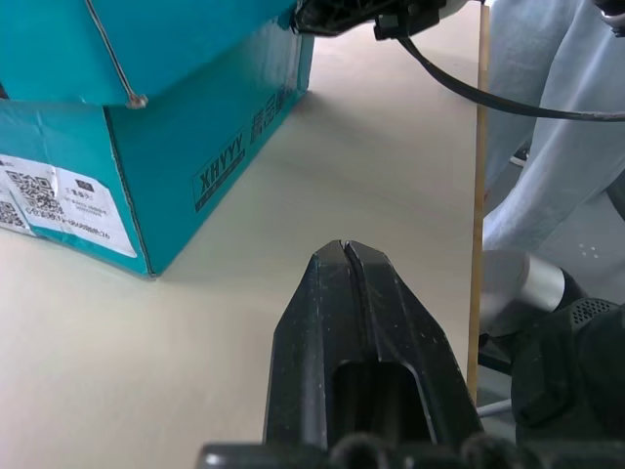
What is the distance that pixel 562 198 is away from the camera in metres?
0.705

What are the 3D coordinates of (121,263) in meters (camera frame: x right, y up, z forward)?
(-0.081, -0.012, 0.164)

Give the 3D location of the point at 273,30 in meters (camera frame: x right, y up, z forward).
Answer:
(-0.020, 0.109, 0.206)

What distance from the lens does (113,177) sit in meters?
0.125

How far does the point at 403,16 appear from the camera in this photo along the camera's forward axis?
240 millimetres

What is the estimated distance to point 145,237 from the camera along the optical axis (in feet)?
0.488

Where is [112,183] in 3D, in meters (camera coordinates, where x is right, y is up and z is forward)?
(-0.066, 0.017, 0.127)

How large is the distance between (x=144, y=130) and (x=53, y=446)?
0.104 m

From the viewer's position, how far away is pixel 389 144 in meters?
0.269

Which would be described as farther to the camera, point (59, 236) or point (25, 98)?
point (59, 236)

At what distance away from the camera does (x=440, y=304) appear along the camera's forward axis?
0.582 ft

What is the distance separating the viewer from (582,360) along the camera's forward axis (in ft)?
0.827

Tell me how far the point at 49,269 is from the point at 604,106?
71.9 cm

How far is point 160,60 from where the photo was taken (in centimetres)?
11.0

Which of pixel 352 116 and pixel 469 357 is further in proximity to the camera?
pixel 352 116

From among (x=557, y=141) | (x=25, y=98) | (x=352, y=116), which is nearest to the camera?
(x=25, y=98)

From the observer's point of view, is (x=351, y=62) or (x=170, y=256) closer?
(x=170, y=256)

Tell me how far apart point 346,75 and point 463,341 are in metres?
0.255

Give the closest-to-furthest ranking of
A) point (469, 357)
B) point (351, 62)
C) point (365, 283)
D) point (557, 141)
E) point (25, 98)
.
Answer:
point (365, 283) < point (25, 98) < point (469, 357) < point (351, 62) < point (557, 141)

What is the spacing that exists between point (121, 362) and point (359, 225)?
12.7cm

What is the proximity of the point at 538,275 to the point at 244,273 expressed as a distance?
0.290 m

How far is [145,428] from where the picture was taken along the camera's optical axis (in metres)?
0.126

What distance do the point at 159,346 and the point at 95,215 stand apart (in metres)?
0.055
